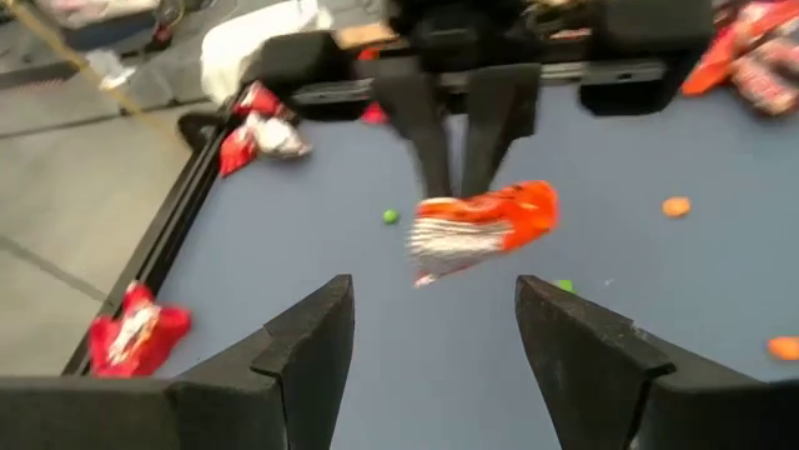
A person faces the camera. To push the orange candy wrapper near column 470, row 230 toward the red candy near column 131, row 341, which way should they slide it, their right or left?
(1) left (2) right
2
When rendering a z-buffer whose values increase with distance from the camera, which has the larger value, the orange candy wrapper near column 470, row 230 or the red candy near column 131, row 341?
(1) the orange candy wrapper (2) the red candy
2
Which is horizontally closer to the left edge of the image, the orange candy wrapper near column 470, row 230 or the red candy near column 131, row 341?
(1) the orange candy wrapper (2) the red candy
2
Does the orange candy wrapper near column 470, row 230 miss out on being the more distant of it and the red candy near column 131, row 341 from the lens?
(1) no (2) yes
2
